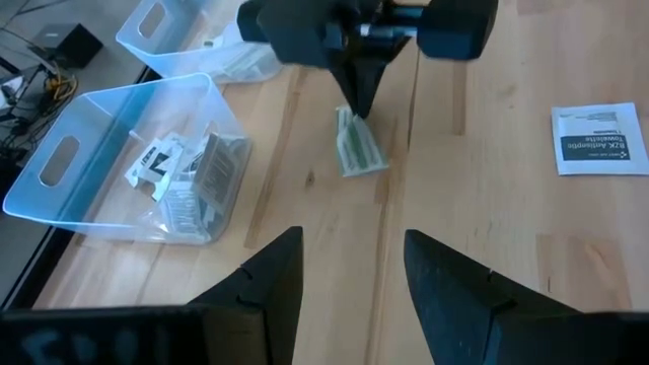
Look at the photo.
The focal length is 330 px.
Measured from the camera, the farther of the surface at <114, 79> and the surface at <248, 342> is the surface at <114, 79>.
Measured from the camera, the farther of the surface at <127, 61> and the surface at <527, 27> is the surface at <127, 61>.
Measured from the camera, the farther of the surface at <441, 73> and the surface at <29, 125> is the surface at <29, 125>.
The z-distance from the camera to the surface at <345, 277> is 9 in.
